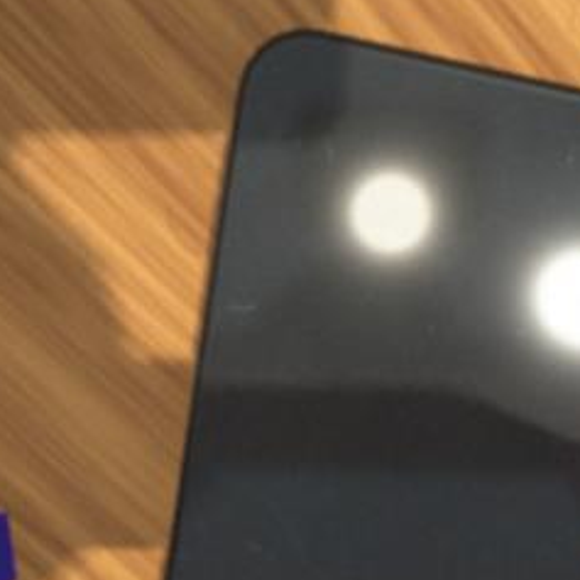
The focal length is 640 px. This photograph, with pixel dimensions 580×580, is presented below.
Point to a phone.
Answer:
(405, 461)

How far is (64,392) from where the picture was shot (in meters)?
0.11

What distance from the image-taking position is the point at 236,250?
0.10 m

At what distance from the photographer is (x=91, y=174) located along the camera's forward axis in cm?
10.6

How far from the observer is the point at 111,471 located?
0.11 m

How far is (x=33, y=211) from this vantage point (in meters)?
0.11

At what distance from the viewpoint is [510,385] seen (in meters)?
0.09
